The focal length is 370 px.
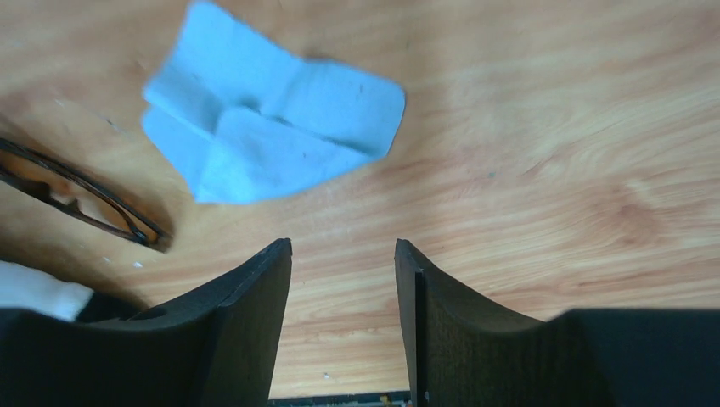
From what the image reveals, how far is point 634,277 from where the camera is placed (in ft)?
0.68

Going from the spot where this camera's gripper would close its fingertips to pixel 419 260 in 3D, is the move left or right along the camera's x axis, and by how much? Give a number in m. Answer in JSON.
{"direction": "right", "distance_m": 0.026}

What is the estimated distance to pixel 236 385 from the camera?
0.271 feet

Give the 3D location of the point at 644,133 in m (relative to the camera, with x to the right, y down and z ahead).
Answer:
(0.144, -0.034, 0.180)

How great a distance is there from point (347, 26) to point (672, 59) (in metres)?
0.15

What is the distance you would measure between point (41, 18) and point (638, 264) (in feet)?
1.23

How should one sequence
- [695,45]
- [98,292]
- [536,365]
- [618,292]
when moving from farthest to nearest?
1. [98,292]
2. [618,292]
3. [695,45]
4. [536,365]

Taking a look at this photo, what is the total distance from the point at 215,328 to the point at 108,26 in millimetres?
219

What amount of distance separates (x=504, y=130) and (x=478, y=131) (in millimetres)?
13

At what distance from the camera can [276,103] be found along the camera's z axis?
0.679ft

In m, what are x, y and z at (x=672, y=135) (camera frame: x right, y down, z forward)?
(0.156, -0.033, 0.179)

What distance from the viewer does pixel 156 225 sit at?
0.24m

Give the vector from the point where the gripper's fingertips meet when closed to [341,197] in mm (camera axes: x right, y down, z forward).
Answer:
(-3, -22, 72)

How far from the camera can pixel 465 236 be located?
216 mm

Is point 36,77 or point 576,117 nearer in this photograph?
point 576,117

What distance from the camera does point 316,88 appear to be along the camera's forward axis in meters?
0.20

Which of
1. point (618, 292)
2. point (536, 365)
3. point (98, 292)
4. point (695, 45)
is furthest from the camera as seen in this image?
point (98, 292)

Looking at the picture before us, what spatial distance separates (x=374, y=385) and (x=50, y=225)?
269 mm

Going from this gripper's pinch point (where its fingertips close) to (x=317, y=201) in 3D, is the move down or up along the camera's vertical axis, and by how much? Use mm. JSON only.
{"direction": "up", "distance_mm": 20}

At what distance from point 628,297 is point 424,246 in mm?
123

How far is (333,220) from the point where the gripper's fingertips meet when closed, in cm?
8.0

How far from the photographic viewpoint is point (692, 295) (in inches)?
8.09

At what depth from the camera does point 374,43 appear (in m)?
0.19

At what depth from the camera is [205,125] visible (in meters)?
0.20

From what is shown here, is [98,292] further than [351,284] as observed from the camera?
Yes

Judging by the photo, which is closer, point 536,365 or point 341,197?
point 536,365

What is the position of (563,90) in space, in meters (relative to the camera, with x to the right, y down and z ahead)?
(0.103, -0.055, 0.180)
